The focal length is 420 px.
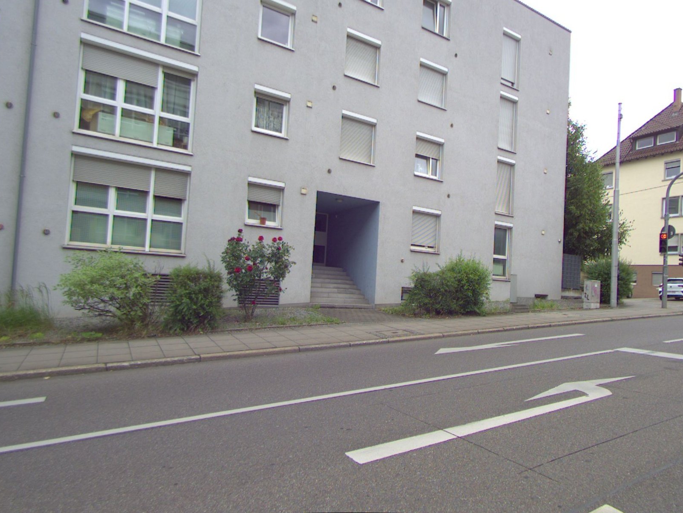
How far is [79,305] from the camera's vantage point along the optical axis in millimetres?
8877

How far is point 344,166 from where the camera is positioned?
47.0ft

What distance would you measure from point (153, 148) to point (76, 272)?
4.09 meters

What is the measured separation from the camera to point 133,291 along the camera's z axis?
8996 millimetres

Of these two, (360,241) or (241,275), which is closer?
(241,275)

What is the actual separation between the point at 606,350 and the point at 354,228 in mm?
10045

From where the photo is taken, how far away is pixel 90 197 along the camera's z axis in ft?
36.1

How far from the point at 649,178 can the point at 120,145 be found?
39.2 meters

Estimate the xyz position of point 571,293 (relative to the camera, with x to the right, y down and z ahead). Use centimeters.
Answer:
(1168, 183, 2092)

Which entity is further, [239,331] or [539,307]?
[539,307]

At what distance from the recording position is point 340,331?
9.68 metres

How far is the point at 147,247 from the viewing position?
11501 millimetres

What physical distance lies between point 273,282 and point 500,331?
22.1 feet

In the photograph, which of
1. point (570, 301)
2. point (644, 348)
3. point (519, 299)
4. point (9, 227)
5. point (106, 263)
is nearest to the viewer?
point (644, 348)

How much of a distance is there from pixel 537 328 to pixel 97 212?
11.8m

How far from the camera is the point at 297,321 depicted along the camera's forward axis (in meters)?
10.7

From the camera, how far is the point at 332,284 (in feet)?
50.9

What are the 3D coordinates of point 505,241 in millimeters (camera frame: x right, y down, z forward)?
(7296, -653, 18483)

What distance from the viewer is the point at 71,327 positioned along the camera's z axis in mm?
9018

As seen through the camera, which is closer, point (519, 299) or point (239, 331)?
point (239, 331)

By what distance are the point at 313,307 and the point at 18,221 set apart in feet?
24.9

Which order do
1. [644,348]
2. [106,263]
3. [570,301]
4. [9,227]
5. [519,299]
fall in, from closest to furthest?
1. [644,348]
2. [106,263]
3. [9,227]
4. [519,299]
5. [570,301]

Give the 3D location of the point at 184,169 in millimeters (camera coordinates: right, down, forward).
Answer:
(-4392, -2322, 11934)
